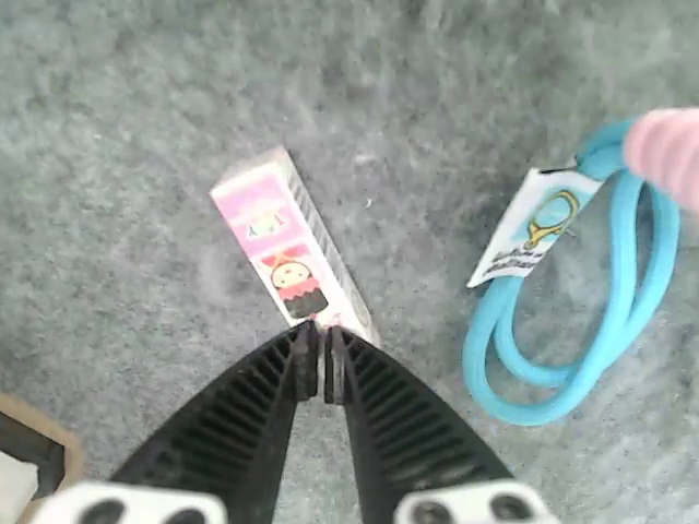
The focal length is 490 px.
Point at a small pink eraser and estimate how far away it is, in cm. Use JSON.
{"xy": [263, 201], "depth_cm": 10.4}
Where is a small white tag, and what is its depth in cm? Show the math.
Position in the image: (549, 199)
Endpoints: (478, 284), (572, 170)
Size in pixels = sqrt((572 - 478)^2 + (284 - 170)^2) = 148 px
True size ≈ 3.6 cm
Distance from the camera = focal length * true size / size in pixels = 490 * 3.6 / 148 = 11.9 cm
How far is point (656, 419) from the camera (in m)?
0.156
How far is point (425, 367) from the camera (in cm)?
14.1
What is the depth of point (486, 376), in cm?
14.4
